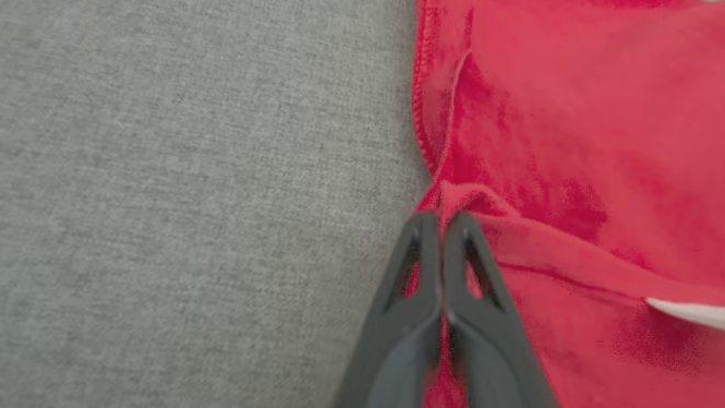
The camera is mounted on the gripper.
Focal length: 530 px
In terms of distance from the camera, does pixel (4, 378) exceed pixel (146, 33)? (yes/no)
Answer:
No.
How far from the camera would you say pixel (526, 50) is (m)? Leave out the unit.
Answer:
0.172
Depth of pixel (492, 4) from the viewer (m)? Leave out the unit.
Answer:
0.184
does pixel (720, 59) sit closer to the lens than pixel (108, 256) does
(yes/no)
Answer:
No.
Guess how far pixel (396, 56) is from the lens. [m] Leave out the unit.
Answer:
0.175
